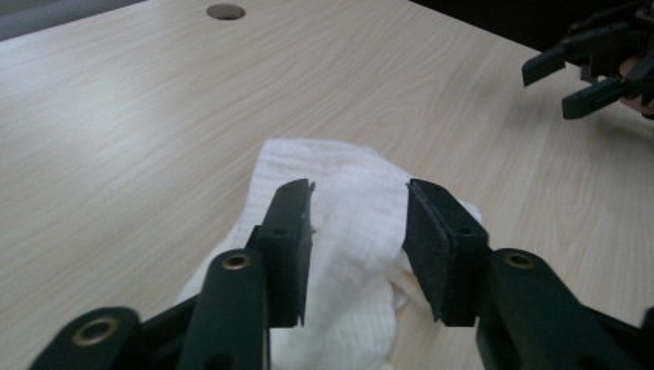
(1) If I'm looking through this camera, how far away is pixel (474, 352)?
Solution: 7.7 inches
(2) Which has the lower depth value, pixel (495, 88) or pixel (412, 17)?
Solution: pixel (495, 88)
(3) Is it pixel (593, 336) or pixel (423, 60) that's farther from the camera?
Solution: pixel (423, 60)
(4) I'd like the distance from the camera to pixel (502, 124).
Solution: 13.7 inches
